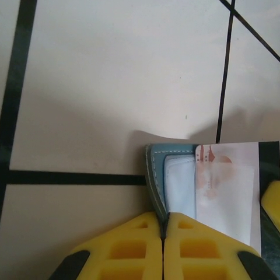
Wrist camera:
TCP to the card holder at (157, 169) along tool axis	0.8 cm
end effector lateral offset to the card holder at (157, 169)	0.2 cm to the left
